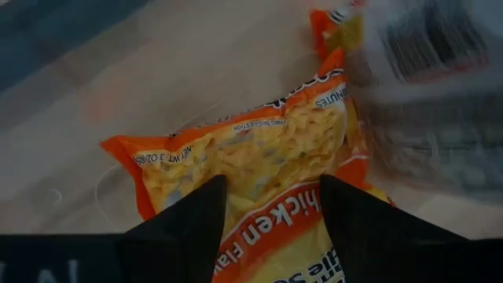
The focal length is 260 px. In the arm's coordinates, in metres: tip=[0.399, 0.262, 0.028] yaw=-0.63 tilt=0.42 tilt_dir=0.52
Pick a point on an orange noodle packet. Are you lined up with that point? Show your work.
Orange noodle packet: pixel (267, 170)
Going straight down, the gripper lands at: (276, 188)
Error right in the image: about -0.006 m
Error up in the image: about 0.009 m
Image right, in the arm's axes = (cos(yaw), sin(yaw)) = (cos(-0.63), sin(-0.63)) = (0.808, -0.589)
Image up, in the arm's axes = (-sin(yaw), cos(yaw)) = (0.589, 0.808)
Move = error right * image right + error up * image up = -0.006 * (0.808, -0.589) + 0.009 * (0.589, 0.808) = (0.000, 0.011) m
New position = tip + move = (0.399, 0.262) + (0.000, 0.011) = (0.399, 0.273) m
Length of the move = sqrt(0.000^2 + 0.011^2) = 0.011 m
Lined up (within 0.02 m)? 0.011 < 0.02, so yes
